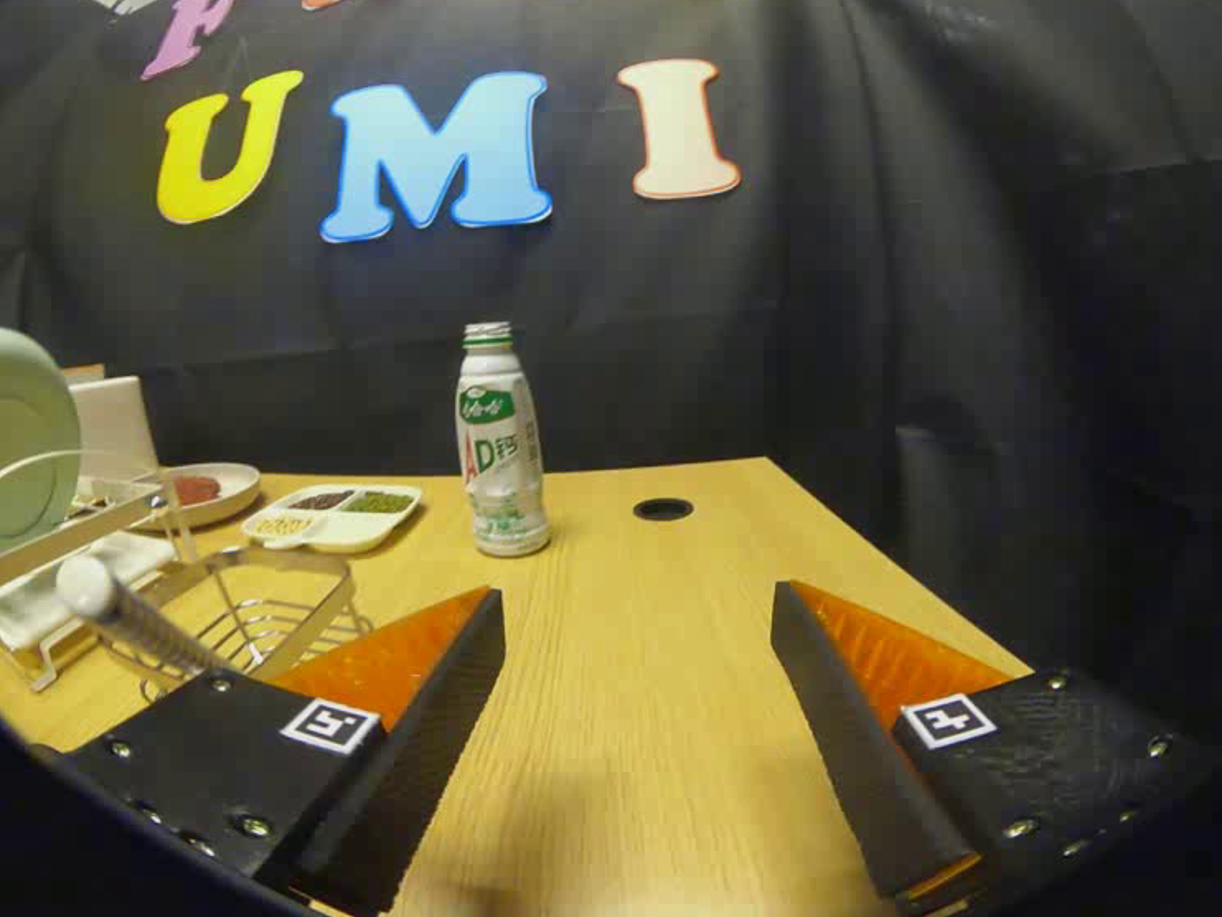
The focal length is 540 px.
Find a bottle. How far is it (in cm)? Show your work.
Pixel: (495, 409)
Opposite edges: (457, 444), (537, 434)
Size in pixels = sqrt((537 - 457)^2 + (444 - 434)^2) = 81 px
Actual size: about 5.9 cm
Depth = focal length * actual size / size in pixels = 540 * 5.9 / 81 = 39.3 cm
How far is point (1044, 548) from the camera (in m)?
0.486
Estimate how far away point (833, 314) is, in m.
0.779
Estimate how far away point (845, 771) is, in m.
0.073
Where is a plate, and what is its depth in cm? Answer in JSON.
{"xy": [216, 467], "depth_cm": 50.8}
